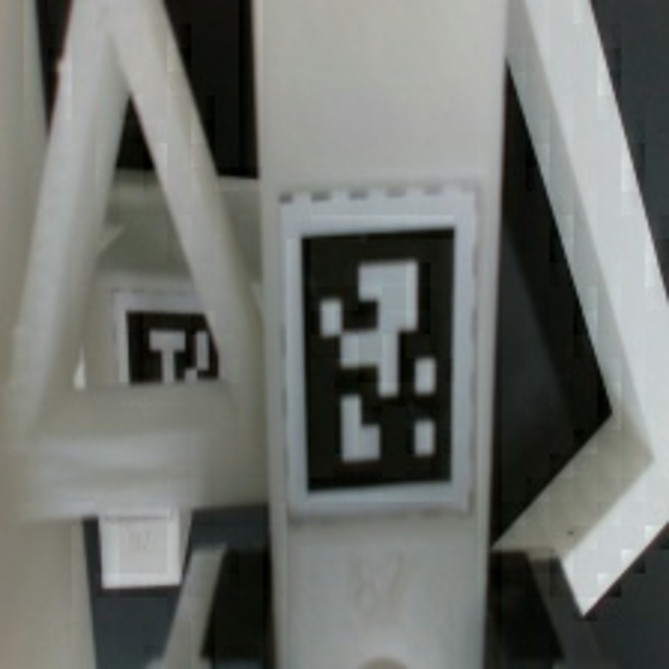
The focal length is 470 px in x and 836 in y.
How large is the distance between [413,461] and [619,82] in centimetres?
18.3

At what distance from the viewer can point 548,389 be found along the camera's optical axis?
0.21 m

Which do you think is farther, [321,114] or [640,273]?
[640,273]

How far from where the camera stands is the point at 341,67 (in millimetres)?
66

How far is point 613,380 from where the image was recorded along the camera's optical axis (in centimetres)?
20.3

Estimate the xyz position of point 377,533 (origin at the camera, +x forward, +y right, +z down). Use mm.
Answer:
(75, 6, 18)

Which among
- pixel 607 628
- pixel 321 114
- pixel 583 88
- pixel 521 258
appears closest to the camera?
pixel 321 114

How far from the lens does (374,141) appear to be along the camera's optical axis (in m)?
0.07

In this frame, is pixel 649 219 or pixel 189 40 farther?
pixel 649 219

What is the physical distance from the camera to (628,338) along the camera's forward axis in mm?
183

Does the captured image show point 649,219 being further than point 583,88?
Yes

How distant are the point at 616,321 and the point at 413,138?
150mm

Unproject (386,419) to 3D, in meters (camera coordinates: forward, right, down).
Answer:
(0.072, 0.007, 0.008)

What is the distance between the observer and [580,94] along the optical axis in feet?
0.55

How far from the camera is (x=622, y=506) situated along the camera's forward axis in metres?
0.20

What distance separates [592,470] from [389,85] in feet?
0.61

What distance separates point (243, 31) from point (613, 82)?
0.16 meters

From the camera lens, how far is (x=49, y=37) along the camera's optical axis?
17.9cm

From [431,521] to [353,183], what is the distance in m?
0.03

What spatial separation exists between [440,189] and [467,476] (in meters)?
0.03

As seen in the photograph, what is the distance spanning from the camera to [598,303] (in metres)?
0.19

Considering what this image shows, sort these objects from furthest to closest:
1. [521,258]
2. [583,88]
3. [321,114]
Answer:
[521,258], [583,88], [321,114]

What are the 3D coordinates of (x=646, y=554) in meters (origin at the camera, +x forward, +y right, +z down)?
(0.235, 0.153, 0.063)
